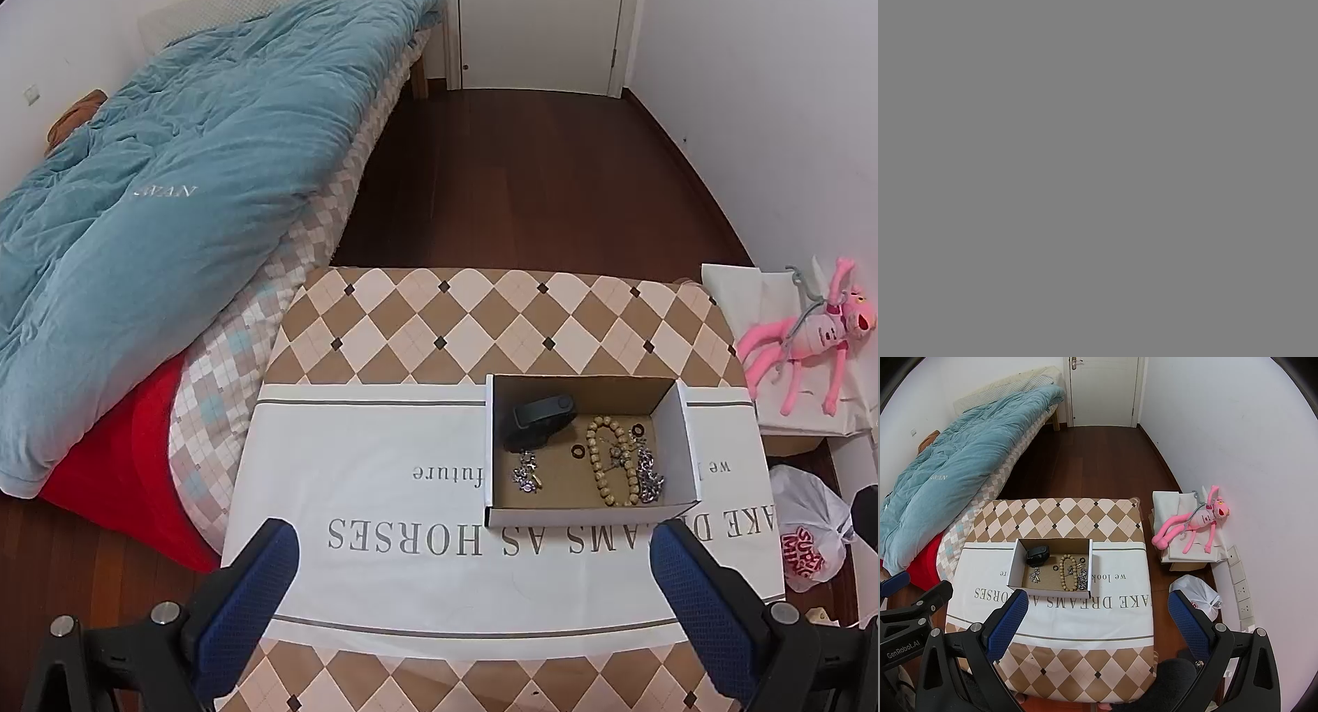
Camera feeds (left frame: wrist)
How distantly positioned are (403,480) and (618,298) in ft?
1.10

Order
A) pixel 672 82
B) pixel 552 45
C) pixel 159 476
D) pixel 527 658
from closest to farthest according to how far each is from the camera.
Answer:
pixel 527 658 < pixel 159 476 < pixel 672 82 < pixel 552 45

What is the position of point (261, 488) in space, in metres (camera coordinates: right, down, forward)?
(-0.183, 0.131, 0.395)

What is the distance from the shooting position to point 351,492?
1.269 ft

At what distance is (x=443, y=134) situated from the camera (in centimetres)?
164.5

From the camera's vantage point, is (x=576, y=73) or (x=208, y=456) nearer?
(x=208, y=456)

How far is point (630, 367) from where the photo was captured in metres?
0.44

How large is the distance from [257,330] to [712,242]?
1.40 m

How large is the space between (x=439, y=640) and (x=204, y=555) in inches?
13.49

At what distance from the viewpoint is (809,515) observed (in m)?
0.55

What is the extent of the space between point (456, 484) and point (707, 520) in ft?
0.83

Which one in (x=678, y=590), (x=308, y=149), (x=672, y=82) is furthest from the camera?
(x=672, y=82)

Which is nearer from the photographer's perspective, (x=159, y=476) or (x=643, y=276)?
(x=159, y=476)

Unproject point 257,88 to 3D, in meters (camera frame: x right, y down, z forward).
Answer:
(-0.440, -0.644, 0.811)

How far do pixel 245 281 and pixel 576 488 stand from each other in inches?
18.07

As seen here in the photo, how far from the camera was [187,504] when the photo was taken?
39.6cm

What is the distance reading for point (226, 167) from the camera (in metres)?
0.47

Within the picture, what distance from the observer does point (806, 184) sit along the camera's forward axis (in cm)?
71.0

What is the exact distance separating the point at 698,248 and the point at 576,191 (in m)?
0.47

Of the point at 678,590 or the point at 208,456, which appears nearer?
the point at 678,590

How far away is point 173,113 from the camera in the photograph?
0.86m

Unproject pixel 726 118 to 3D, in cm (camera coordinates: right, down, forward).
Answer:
(92.2, -82.3, 102.0)

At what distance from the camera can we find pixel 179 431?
0.40 m
